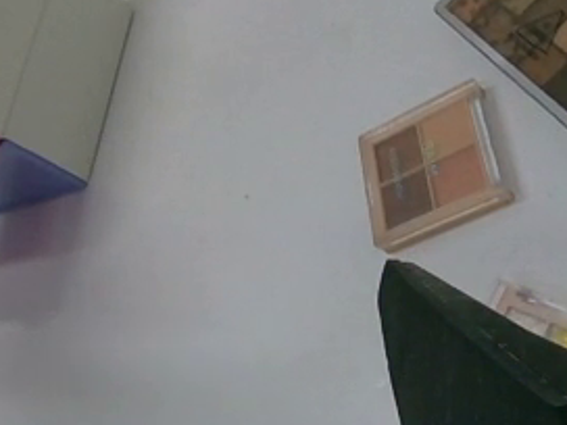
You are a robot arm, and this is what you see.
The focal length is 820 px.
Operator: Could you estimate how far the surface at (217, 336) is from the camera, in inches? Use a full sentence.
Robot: Relative to the camera, the surface at (217, 336) sits at a depth of 18 inches.
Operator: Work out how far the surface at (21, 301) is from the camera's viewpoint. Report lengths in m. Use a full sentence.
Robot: The range from the camera to the surface at (21, 301) is 0.62 meters.
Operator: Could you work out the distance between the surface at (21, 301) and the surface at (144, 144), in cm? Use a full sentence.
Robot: The real-world distance between the surface at (21, 301) and the surface at (144, 144) is approximately 16 centimeters.
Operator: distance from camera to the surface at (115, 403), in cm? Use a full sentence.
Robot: The range from the camera to the surface at (115, 403) is 50 centimeters.
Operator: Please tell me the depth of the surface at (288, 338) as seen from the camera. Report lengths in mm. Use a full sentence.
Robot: Seen from the camera, the surface at (288, 338) lies at a depth of 430 millimeters.
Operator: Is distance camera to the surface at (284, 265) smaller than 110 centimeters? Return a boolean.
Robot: True
